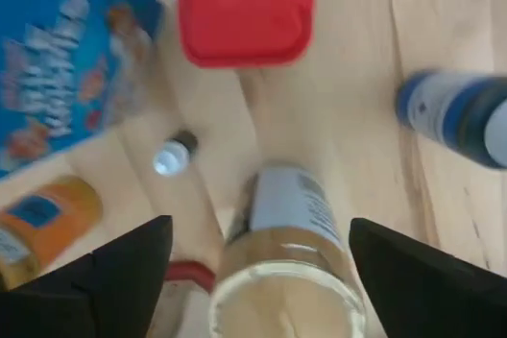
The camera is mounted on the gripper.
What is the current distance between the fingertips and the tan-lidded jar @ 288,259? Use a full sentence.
The distance from the fingertips to the tan-lidded jar @ 288,259 is 1.3 cm.

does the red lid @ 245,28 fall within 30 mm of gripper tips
Nope

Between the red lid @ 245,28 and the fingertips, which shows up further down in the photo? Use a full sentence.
In the photo, the fingertips appear further down.

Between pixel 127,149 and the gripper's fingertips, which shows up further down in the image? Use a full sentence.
The gripper's fingertips are further down in the image.

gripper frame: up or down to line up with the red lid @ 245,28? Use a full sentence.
In the end effector's frame, the vertical direction toward the red lid @ 245,28 is up.

